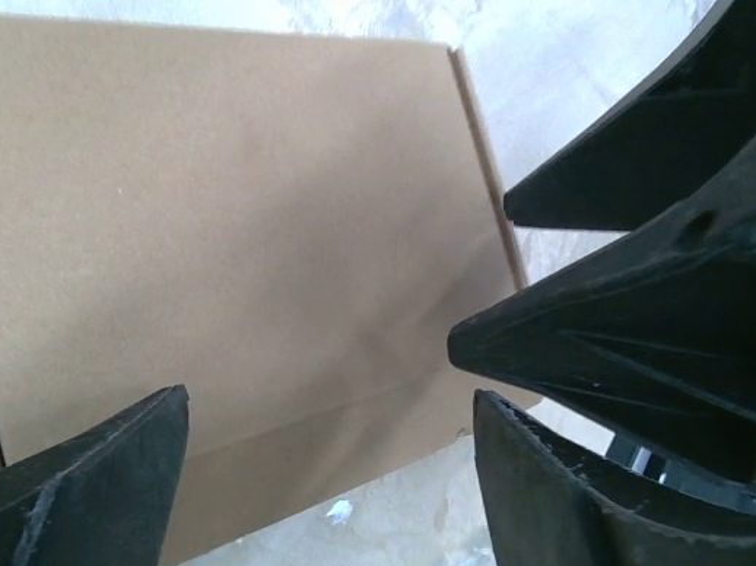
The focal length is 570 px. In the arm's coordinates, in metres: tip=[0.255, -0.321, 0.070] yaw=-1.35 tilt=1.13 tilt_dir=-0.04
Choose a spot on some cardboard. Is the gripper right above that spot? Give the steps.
Cardboard: at (251, 219)
Where the gripper would land: (279, 407)
Gap right in the picture ≈ -0.012 m
Gap up in the picture ≈ 0.059 m
Picture right, in the arm's axes = (cos(yaw), sin(yaw)) = (cos(-1.35), sin(-1.35)) = (0.219, -0.976)
Picture up, in the arm's axes = (-sin(yaw), cos(yaw)) = (0.976, 0.219)
Move = gap right · picture right + gap up · picture up = -0.012 · (0.219, -0.976) + 0.059 · (0.976, 0.219) = (0.055, 0.025) m
Target = tip + move = (0.255, -0.321) + (0.055, 0.025) = (0.310, -0.296) m
Distance to move = √(0.055² + 0.025²) = 0.060 m
Lined up (within 0.02 m)? 0.060 ≥ 0.02, so no
